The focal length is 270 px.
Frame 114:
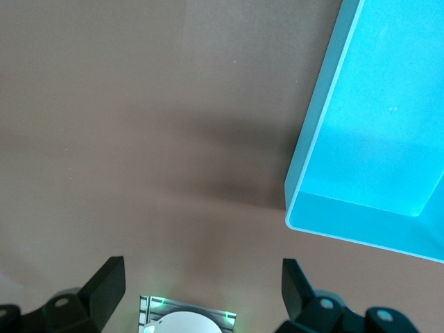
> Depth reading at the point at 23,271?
537 mm from the camera.
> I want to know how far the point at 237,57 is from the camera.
359 mm, roughly.
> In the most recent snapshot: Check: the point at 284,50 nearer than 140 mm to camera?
no
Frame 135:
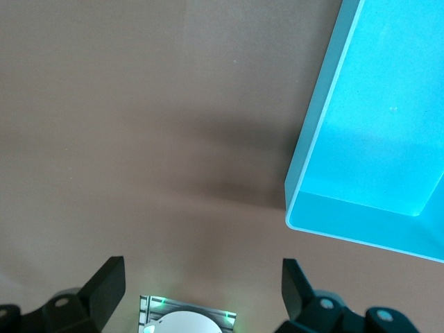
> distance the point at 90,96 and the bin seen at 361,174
About 420 mm.
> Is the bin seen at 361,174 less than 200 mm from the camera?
no
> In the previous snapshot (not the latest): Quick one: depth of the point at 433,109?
It's about 361 mm away.
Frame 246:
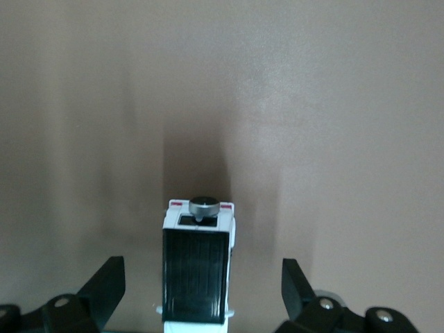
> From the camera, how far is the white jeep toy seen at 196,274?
Roughly 170 mm.
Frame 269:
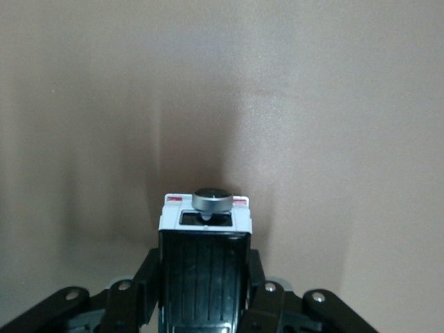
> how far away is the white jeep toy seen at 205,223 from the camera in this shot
131 mm, roughly.
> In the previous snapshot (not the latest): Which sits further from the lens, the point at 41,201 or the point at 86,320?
That's the point at 41,201.
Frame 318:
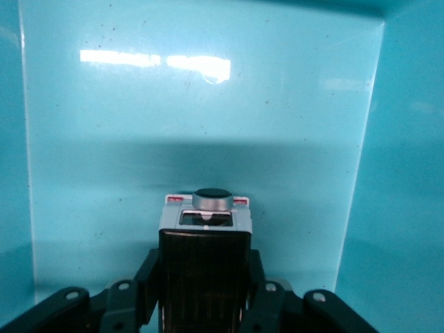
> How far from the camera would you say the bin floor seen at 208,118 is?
171 mm.
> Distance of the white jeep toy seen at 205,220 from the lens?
It's about 136 mm away.
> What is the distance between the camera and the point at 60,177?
The camera is 167 mm from the point at 60,177.
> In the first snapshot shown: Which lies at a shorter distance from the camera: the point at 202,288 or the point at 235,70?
The point at 235,70 is closer to the camera.
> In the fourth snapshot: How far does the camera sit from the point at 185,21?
148 mm or so.
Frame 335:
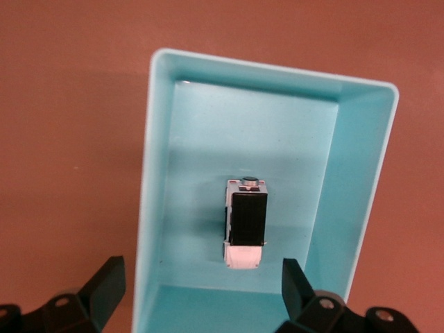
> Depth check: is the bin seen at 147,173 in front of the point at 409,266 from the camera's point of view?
yes
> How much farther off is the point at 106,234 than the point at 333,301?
257 mm farther.
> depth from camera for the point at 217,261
Around 384 mm.
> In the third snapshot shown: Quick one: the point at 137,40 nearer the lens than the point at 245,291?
yes
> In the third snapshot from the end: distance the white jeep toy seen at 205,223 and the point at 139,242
Looks like 62 mm.
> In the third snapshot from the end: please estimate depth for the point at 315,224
Around 176 mm.
